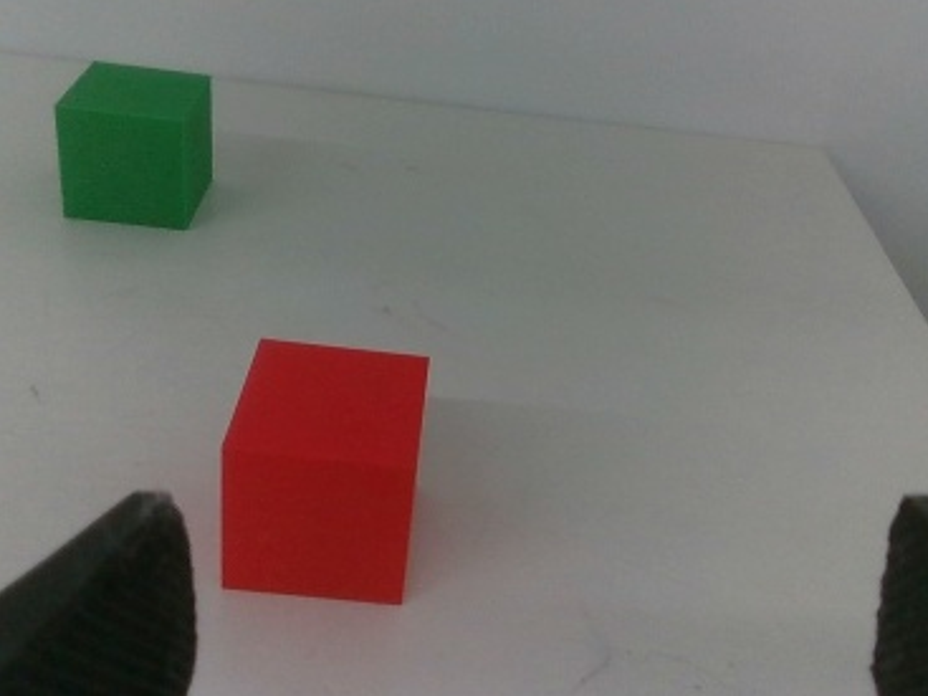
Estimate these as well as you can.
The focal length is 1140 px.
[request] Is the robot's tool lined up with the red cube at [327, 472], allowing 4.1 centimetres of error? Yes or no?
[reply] no
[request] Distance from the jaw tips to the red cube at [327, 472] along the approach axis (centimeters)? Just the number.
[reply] 16.1
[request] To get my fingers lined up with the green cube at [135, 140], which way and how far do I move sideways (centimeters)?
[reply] left: 15.2
